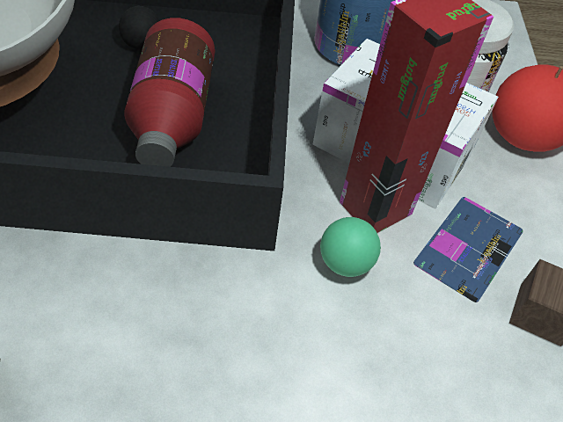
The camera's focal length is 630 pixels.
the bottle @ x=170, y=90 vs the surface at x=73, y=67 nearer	The bottle @ x=170, y=90
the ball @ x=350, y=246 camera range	17.3 inches
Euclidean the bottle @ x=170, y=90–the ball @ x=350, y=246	7.2 inches
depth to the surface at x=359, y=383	16.5 inches
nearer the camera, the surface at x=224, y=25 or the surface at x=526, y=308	The surface at x=526, y=308
